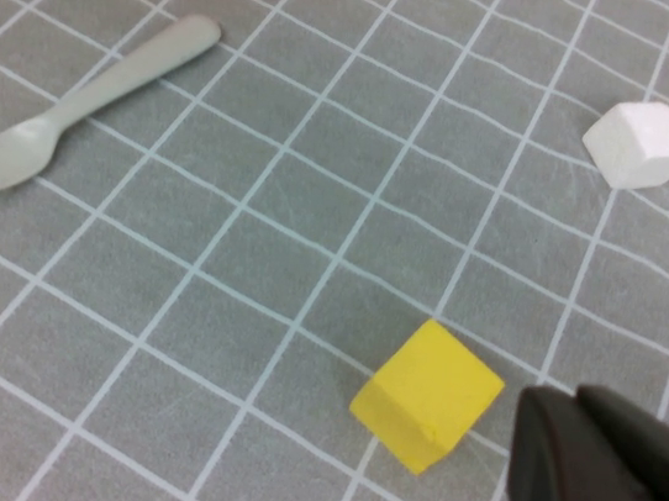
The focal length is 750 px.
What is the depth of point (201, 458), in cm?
25.7
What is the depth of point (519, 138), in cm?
35.8
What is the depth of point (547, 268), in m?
0.32
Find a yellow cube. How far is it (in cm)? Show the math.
Pixel: (425, 395)
Edges: (382, 442), (471, 353)
Span in the image = sqrt((471 - 382)^2 + (442 - 353)^2) = 126 px
True span: about 4.5 cm
Depth = focal length * true span / span in the image = 750 * 4.5 / 126 = 26.8 cm
